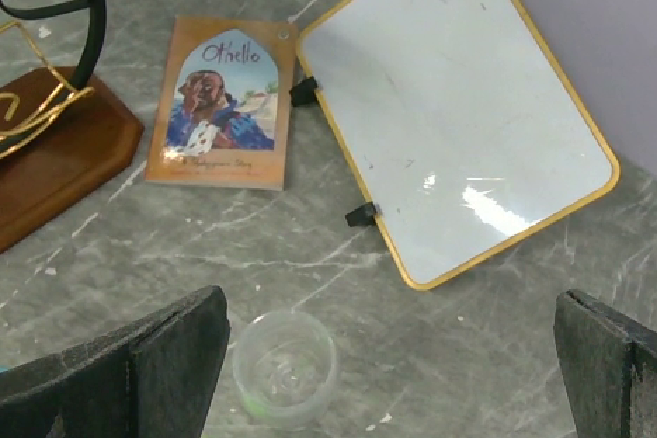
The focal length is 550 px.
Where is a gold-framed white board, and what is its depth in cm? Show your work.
Pixel: (458, 110)
Edge pixels: (349, 160), (547, 47)
Size in pixels = √((547 − 349)² + (160 − 47)²) = 228 px
True size ≈ 21.0 cm
Distance = focal length × true size ÷ size in pixels = 550 × 21.0 ÷ 228 = 50.7 cm
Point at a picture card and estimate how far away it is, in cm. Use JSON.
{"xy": [221, 103], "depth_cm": 55.8}
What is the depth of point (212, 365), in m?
0.136
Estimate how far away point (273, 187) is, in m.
0.534
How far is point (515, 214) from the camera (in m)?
0.477
